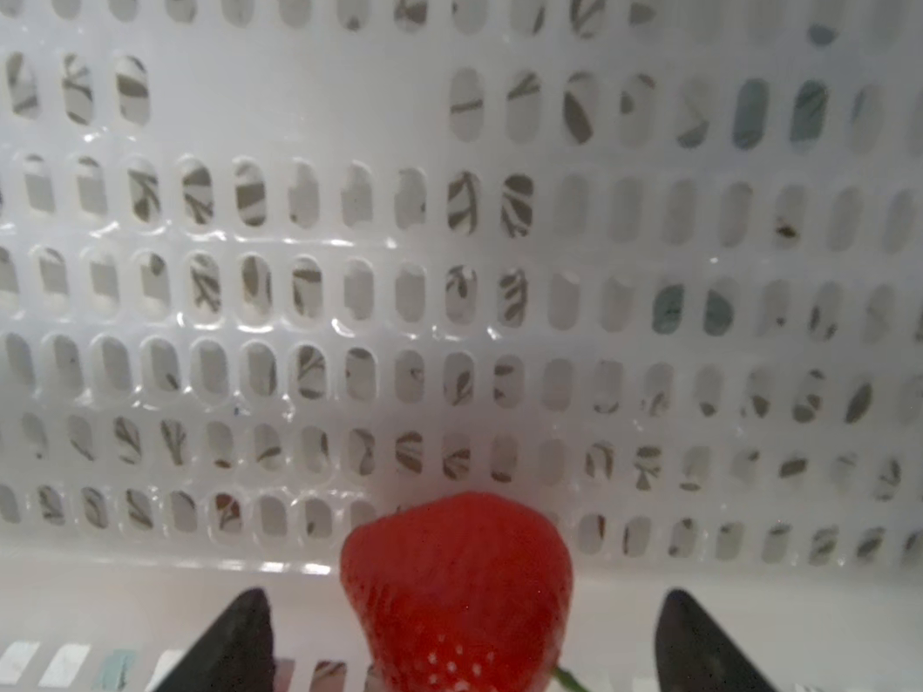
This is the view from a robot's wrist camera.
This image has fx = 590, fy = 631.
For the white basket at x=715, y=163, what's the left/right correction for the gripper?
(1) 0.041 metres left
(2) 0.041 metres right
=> 2
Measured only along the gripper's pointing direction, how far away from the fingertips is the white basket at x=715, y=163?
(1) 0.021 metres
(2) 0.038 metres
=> 2
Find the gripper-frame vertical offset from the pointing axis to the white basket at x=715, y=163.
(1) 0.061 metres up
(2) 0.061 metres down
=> 1
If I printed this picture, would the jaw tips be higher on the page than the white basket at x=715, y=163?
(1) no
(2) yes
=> 1
